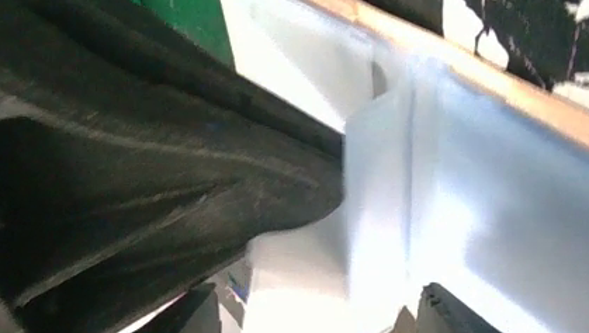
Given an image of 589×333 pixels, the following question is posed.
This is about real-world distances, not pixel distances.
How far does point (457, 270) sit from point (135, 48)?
0.316ft

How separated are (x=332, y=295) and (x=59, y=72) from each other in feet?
0.264

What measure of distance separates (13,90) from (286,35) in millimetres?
95

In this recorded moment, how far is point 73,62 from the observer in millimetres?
94

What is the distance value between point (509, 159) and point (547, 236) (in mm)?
18

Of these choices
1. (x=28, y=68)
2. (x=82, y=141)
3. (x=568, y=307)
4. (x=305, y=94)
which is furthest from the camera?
(x=305, y=94)

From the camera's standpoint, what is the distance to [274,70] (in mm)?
181

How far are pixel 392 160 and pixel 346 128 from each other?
17 mm

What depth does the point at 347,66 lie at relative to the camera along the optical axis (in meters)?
0.150

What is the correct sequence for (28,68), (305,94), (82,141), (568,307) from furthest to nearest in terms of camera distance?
(305,94) > (568,307) > (82,141) > (28,68)

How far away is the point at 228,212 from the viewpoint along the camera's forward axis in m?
0.130

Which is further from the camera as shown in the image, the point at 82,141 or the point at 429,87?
the point at 429,87

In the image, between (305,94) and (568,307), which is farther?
(305,94)

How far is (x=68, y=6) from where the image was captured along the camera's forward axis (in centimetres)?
10.5

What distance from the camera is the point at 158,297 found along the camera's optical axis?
133mm

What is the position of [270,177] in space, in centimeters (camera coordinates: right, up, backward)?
(-0.5, -0.2, -12.6)

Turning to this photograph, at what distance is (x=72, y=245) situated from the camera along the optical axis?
0.378 feet

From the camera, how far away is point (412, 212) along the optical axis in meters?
0.159

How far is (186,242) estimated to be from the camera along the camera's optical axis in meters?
0.134

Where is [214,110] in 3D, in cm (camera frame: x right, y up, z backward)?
(-1.5, 1.0, -11.5)

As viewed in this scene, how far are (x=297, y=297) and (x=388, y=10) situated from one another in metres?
0.069

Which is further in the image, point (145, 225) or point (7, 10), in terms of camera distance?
point (145, 225)

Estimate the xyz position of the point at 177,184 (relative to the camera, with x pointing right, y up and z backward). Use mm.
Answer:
(-23, -4, -120)
